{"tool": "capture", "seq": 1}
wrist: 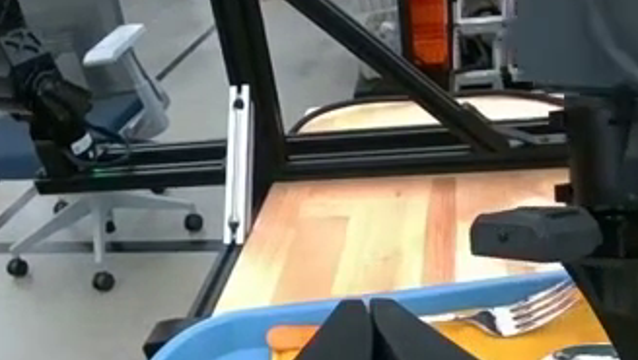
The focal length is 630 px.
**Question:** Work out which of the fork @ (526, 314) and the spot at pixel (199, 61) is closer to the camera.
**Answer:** Closer: the fork @ (526, 314)

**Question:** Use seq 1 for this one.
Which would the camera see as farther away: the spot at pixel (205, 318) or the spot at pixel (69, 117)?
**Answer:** Farther: the spot at pixel (69, 117)

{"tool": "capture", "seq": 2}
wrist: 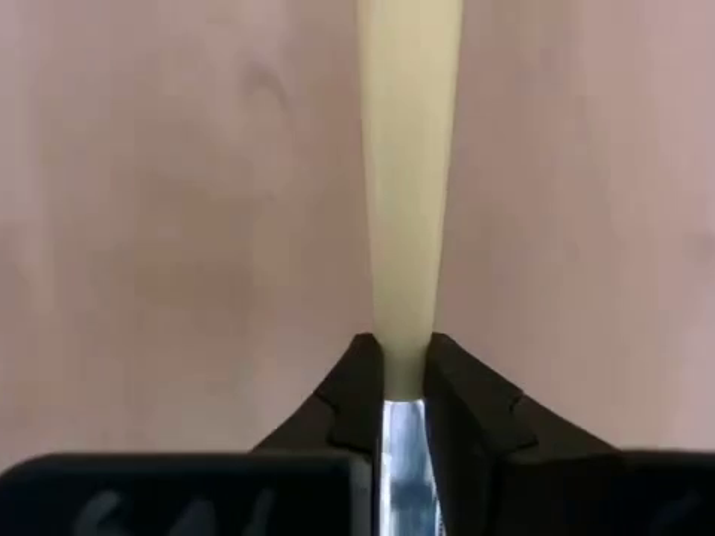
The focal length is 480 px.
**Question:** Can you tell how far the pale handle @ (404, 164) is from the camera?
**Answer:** 0.1 m.

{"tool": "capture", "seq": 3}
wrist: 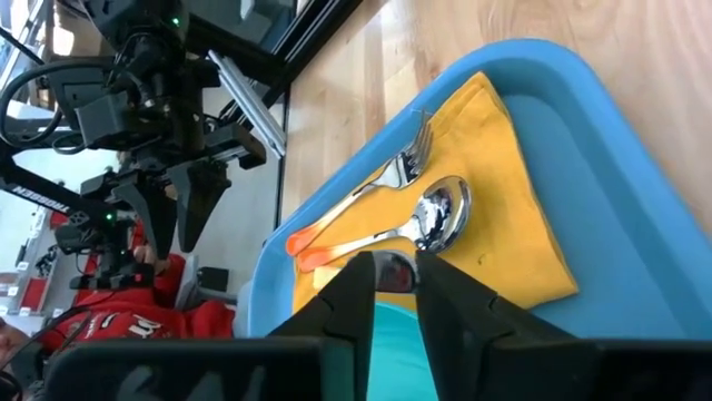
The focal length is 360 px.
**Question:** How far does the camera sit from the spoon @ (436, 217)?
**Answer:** Looks like 0.2 m.

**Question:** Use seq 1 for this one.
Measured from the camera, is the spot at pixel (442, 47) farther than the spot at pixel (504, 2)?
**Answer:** Yep.

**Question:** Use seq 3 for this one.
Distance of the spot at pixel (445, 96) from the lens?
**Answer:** About 0.2 m from the camera.

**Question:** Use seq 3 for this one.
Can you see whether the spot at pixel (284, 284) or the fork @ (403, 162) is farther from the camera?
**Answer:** The spot at pixel (284, 284), I'd say.

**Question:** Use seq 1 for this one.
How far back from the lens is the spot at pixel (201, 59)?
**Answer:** The depth is 3.5 m.

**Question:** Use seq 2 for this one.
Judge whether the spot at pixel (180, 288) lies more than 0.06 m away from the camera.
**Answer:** Yep.

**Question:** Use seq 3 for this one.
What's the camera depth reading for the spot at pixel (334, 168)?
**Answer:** About 0.3 m from the camera.

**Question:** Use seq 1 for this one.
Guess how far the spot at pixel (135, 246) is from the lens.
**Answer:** Somewhere near 2.2 m.

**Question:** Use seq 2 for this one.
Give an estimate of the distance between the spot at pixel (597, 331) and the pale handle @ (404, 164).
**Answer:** roughly 0.1 m

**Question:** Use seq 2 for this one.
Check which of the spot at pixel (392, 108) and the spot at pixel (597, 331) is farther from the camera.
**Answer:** The spot at pixel (597, 331) is the more distant one.

